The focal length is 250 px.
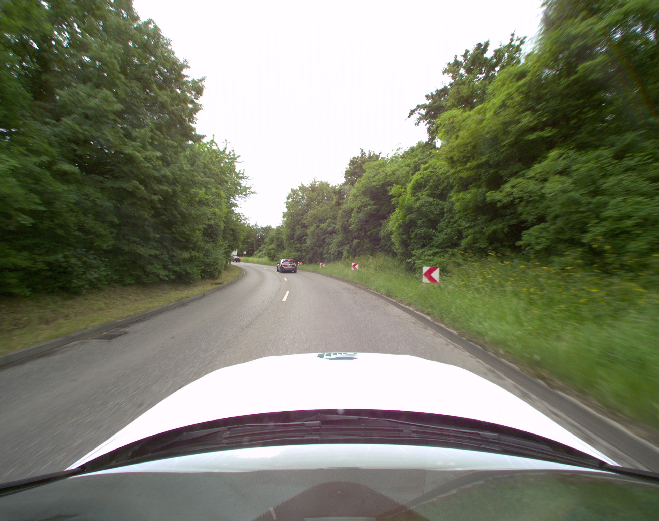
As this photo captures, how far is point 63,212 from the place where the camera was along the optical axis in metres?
6.18

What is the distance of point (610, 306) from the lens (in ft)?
12.6

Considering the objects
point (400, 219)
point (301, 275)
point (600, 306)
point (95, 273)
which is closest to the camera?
point (600, 306)

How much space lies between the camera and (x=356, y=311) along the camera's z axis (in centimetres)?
729

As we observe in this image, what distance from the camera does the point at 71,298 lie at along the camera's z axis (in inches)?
275

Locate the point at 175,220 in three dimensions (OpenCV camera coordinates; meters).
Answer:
(-6.94, -1.68, 10.79)

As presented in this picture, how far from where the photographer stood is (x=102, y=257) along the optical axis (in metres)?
8.24

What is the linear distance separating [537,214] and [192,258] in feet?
46.0

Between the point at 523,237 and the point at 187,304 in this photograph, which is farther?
the point at 187,304

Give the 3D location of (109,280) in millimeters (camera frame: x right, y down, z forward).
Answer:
(-7741, 735, 8512)

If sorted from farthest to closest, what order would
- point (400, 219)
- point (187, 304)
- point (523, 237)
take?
point (400, 219) → point (187, 304) → point (523, 237)

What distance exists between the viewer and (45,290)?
662 cm

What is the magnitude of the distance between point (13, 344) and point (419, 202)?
44.0ft

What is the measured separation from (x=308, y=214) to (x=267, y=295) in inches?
1274

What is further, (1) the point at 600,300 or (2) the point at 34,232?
(2) the point at 34,232

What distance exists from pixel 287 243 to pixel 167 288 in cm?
3649

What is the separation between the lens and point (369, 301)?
30.1ft

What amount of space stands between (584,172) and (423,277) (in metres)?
4.34

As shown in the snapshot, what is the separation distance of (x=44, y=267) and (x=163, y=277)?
434cm

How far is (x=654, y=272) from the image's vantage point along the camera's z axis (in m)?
3.93

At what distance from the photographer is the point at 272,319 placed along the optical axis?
6.52 metres

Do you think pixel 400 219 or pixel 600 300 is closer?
pixel 600 300

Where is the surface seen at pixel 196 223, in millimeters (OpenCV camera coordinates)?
(-6753, -1695, 12067)
